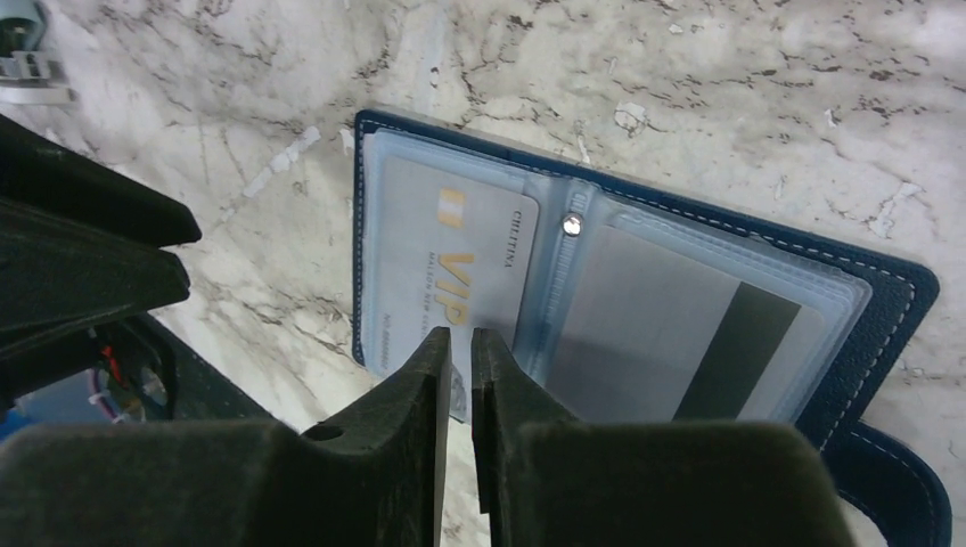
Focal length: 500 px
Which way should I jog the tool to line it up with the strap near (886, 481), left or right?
My answer: right.

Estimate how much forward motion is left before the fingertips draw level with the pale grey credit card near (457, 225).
2.6 cm from the fingertips.

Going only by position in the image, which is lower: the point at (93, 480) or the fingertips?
The point at (93, 480) is lower in the image.

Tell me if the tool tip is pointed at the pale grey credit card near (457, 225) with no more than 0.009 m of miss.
no

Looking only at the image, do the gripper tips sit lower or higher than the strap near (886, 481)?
In the image, the gripper tips appear higher than the strap near (886, 481).

